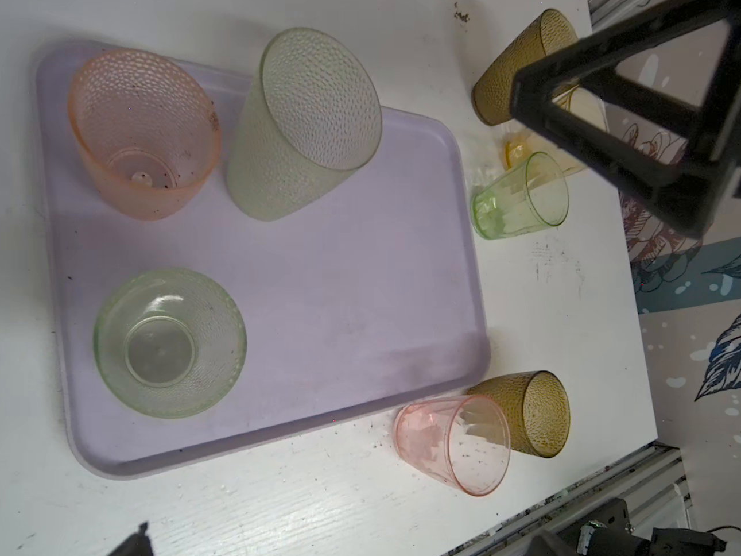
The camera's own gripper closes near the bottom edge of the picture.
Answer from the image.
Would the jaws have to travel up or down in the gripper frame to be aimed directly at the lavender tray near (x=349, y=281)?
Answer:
It's down in the gripper's frame.
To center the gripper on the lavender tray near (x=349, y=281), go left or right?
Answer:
That's right.
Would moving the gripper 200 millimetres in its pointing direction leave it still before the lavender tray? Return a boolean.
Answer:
True
